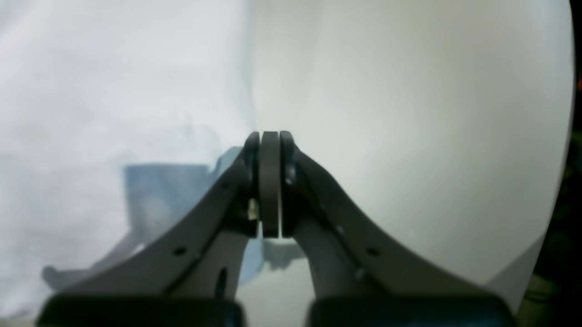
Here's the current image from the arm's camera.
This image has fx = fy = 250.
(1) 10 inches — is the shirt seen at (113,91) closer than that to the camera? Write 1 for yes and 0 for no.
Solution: 1
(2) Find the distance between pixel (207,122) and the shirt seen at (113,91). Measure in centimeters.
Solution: Estimated: 7.1 centimeters.
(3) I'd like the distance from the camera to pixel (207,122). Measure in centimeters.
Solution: It's 19.6 centimeters away.
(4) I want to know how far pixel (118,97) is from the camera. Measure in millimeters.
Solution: Estimated at 185 millimeters.
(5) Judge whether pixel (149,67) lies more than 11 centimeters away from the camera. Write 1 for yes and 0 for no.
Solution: 1
